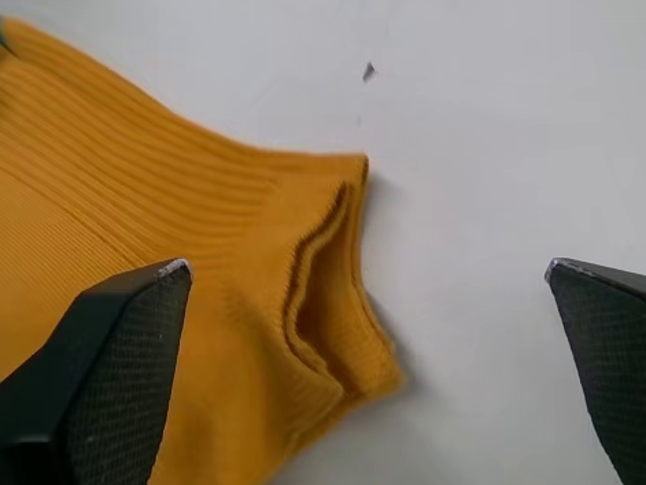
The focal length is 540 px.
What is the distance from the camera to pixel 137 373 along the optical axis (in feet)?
0.248

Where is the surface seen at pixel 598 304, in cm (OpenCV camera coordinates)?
(4.5, 1.0, 8.6)

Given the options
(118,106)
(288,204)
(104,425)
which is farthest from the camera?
(118,106)

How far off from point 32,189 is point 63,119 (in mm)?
26

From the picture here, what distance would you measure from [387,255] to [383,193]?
0.019 metres

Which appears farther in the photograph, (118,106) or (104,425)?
(118,106)

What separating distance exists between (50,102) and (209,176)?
7.0cm

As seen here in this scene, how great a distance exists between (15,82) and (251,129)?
9.0cm

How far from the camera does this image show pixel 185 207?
0.155 m

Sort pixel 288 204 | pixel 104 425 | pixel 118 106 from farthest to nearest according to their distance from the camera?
pixel 118 106 → pixel 288 204 → pixel 104 425

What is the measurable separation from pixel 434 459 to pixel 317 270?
51 mm

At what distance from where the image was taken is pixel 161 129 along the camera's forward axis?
167mm

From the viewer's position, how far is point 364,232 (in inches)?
5.59

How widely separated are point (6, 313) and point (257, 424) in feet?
0.264

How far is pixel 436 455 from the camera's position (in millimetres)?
118

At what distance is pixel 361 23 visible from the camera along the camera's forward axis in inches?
6.88

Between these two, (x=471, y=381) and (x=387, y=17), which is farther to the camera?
(x=387, y=17)

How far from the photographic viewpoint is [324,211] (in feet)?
0.443

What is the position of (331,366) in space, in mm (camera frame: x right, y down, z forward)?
(2, 29, 126)

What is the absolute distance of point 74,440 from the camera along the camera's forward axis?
58 millimetres

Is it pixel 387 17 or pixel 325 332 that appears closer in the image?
pixel 325 332

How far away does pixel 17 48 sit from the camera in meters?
0.192

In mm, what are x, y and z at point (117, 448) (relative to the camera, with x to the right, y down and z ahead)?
(-26, 26, 68)
